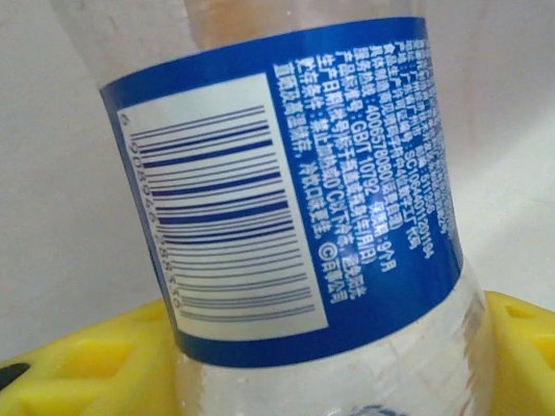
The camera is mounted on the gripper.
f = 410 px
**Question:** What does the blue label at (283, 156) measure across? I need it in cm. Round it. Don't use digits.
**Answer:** Five centimetres

